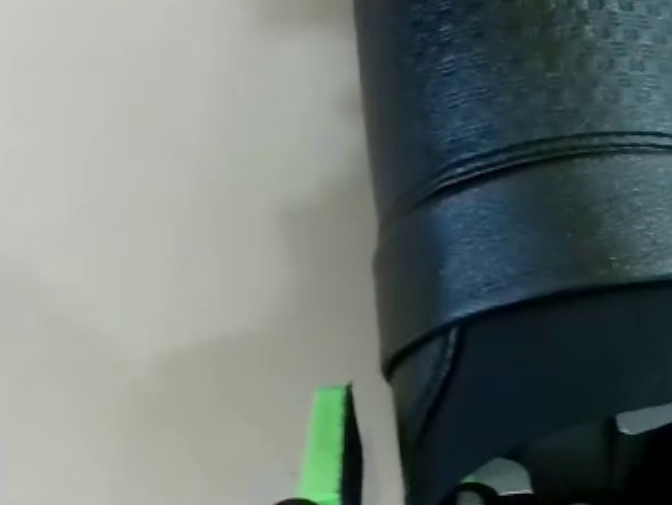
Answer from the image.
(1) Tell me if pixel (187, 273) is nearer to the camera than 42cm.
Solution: Yes
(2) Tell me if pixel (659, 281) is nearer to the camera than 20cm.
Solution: Yes
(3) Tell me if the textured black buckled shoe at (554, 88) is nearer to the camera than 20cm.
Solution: Yes
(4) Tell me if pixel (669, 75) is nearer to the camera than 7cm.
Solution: No
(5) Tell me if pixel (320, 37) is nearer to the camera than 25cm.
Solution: Yes
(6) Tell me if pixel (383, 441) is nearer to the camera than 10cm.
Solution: No
